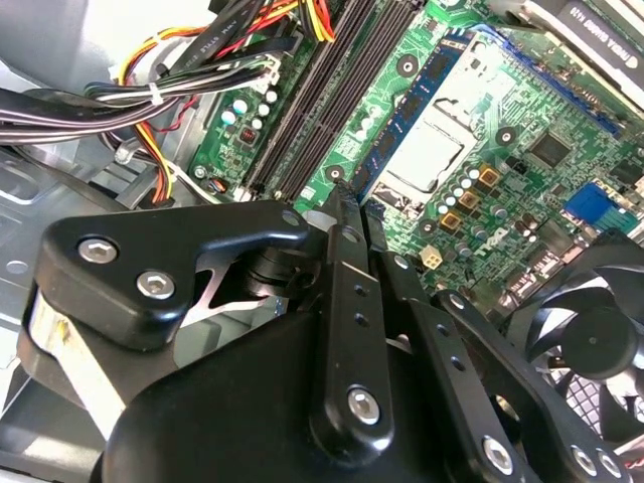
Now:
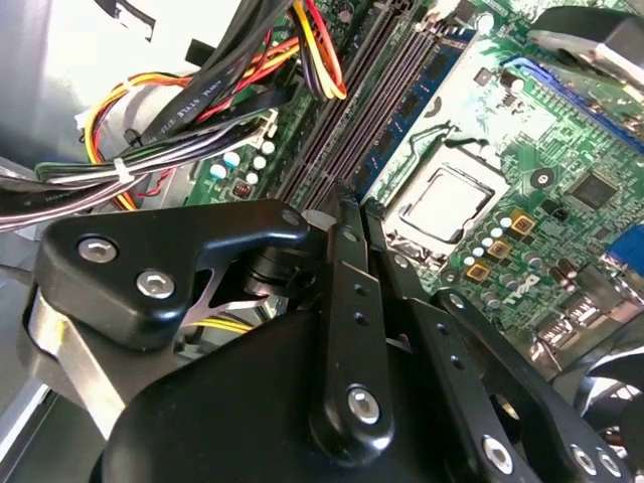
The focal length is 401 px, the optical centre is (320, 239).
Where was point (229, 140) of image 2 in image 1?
[241, 78]
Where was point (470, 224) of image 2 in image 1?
[443, 176]
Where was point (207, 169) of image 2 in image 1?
[219, 116]
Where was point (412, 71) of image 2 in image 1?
[392, 36]
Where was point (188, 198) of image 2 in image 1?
[200, 146]
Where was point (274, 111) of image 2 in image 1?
[277, 61]
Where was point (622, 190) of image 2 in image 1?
[575, 150]
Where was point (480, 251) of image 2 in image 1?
[452, 200]
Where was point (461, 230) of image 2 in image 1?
[435, 181]
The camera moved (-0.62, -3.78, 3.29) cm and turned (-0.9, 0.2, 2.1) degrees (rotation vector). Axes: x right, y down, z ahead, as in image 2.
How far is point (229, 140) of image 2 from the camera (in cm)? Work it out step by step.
Match in image 1: (241, 78)
Lens distortion: small
With the camera's turn undone = (241, 78) rotated by (0.9, -0.2, -2.1) degrees = (233, 74)
Shift in y = 74 - 140 = -66 px
Pixels from centre = 74 - 239 = -165 px
Depth = (focal length × move down - pixels from centre × move ahead) / shift = (401 × (-3.78) - (-165) × 3.29) / (-66) = (-1515.78 - (-542.85)) / (-66) = -972.93 / (-66) = 14.7 cm
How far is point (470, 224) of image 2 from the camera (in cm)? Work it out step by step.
Match in image 1: (443, 176)
Lens distortion: small
With the camera's turn undone = (443, 176) rotated by (0.9, -0.2, -2.1) degrees = (439, 165)
Shift in y = 165 - 224 = -59 px
Pixels from centre = 165 - 239 = -74 px
Depth = (focal length × move down - pixels from centre × move ahead) / shift = (401 × (-3.78) - (-74) × 3.29) / (-59) = (-1515.78 - (-243.46)) / (-59) = -1272.32 / (-59) = 21.6 cm
